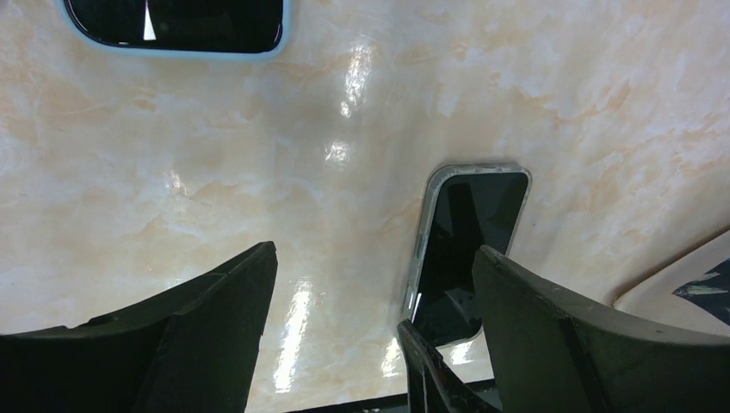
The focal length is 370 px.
Input: Looking down the gripper's axis, how far ahead of the tips is the phone seen at (239, 27)?
Output: 2.4 inches
Input: Is the target, the phone seen at (239, 27), left or right of where the fingers are?
Output: left
